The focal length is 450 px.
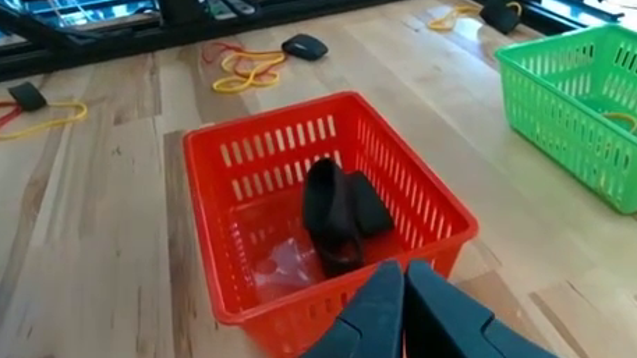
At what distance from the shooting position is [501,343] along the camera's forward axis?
62 millimetres

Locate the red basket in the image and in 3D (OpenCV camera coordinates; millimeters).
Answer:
(326,216), at (5, 20, 239)

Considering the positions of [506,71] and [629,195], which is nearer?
[629,195]

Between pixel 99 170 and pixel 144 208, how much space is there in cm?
7.5

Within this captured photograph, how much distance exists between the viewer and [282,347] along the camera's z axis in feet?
0.639

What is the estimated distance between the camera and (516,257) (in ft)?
0.791

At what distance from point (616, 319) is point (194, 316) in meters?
0.212

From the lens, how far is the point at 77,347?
23.9 centimetres

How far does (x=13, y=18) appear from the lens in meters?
0.533

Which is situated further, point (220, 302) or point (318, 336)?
point (318, 336)

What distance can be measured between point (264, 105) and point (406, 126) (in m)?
0.138

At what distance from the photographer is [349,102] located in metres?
0.297

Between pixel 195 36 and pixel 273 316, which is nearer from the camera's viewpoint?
pixel 273 316

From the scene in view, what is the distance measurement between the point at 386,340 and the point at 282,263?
0.200 meters

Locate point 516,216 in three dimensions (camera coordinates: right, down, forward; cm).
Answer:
(12.2, 2.3, 26.7)

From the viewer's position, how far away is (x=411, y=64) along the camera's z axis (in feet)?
1.513

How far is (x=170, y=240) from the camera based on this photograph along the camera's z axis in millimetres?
295

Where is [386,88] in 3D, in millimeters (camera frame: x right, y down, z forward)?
(65, -84, 425)
